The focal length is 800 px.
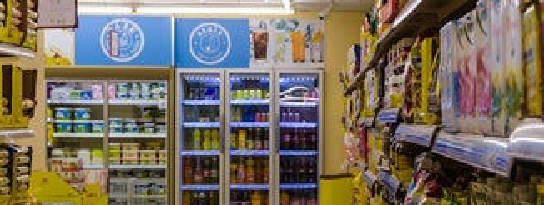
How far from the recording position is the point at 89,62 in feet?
31.1

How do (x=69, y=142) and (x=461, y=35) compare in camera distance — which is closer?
(x=461, y=35)

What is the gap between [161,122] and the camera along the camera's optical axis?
9.43m

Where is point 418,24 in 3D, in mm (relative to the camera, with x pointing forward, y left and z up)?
(3285, -603, 325)

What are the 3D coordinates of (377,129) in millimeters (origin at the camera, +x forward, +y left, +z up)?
(4133, -550, -138)

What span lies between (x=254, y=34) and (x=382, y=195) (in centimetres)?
616

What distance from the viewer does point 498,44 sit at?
1.49 m

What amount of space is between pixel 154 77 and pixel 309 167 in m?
2.10

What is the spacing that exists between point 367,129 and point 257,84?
4.70 metres

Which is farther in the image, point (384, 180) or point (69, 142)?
point (69, 142)

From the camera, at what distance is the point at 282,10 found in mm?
10716

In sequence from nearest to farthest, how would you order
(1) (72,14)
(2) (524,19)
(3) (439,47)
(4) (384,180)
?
(2) (524,19), (3) (439,47), (4) (384,180), (1) (72,14)

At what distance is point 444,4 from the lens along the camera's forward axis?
2.96 metres

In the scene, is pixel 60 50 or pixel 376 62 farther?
pixel 60 50

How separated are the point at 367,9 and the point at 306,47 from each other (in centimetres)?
110

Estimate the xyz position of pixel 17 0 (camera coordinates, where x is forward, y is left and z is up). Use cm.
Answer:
(400, 119, 48)

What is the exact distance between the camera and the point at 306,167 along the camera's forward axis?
9.34m

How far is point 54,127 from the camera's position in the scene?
9434 millimetres

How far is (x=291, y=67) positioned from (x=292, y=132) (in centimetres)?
76

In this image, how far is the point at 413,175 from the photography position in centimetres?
279

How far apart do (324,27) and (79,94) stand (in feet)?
9.84

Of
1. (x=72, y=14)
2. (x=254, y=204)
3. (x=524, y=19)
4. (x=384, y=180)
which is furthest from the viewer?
(x=254, y=204)

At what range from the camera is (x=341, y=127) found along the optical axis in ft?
33.1
